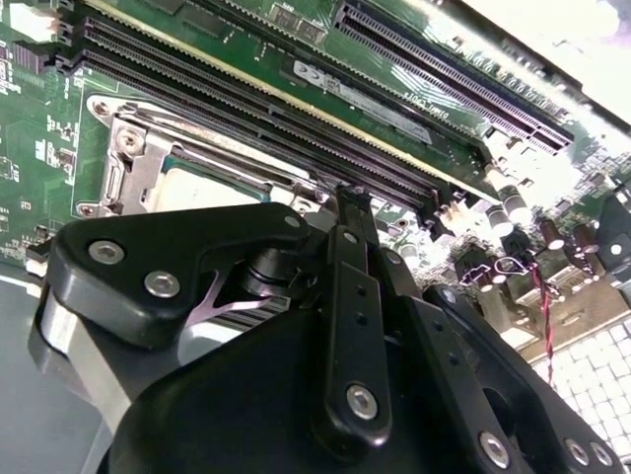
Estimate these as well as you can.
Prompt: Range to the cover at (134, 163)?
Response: 5.7 in

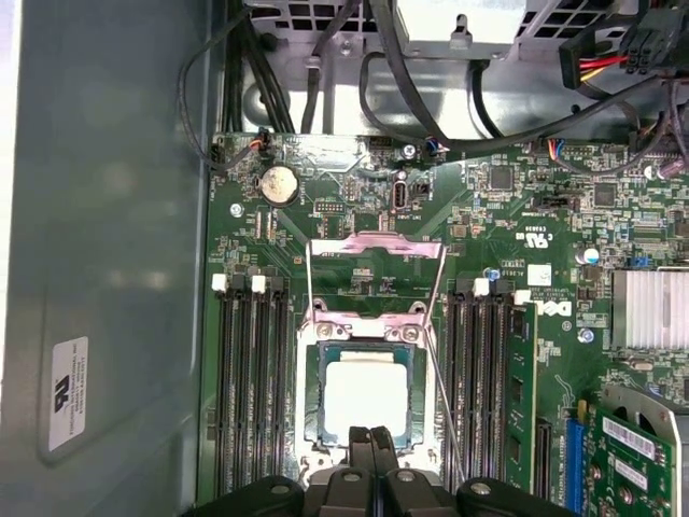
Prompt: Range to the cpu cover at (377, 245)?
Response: 9.2 in

